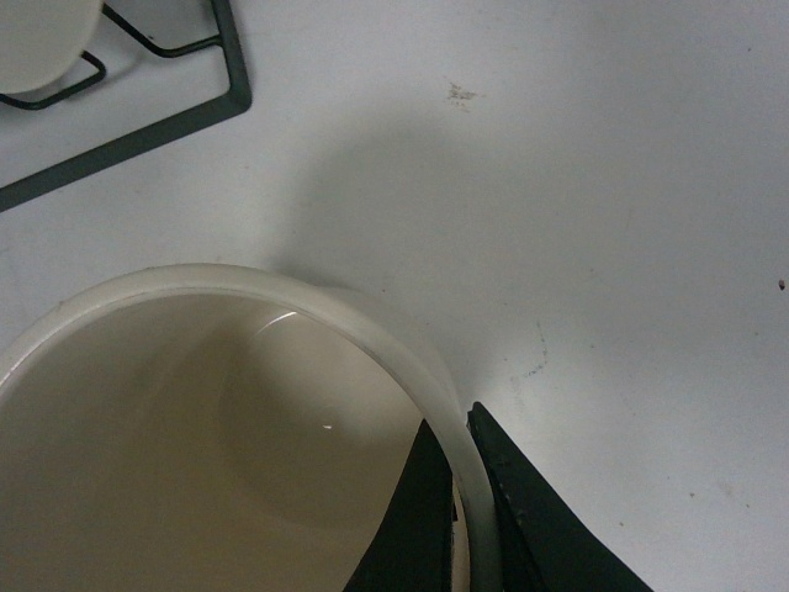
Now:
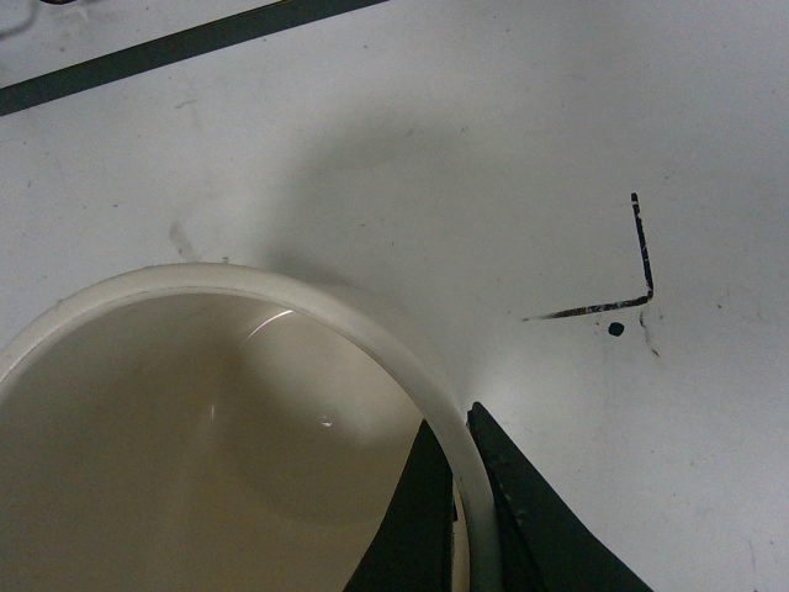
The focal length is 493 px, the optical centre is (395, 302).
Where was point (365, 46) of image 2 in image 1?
[135, 190]
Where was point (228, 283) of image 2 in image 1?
moved
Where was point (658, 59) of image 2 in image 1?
[364, 185]
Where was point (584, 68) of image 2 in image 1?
[306, 197]
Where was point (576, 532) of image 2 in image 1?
on the gripper
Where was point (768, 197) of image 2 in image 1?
[463, 304]
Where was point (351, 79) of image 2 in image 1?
[126, 220]
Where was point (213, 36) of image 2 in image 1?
[14, 191]
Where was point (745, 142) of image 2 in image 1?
[440, 255]
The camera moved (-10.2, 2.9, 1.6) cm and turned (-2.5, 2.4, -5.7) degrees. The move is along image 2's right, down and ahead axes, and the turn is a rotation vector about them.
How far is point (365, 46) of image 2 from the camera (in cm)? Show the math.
Same point in image 1: (135, 190)
Lens distortion: small
With the camera's turn undone = (135, 190) rotated by (2.5, -2.4, 5.7) degrees = (119, 137)
Disparity in x = 119 − 365 = -246 px
Pixels from centre = 119 − 395 = -276 px
Depth = (focal length × move right − pixels from centre × move ahead) ÷ disparity = (493 × (-10.2) − (-276) × 1.6) ÷ (-246) = (-5028.6 − (-441.6)) ÷ (-246) = -4587 ÷ (-246) = 18.6 cm
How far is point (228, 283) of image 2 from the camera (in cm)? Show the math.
Same point in image 1: it moved, so can't triangulate
Depth ≈ 7.3 cm
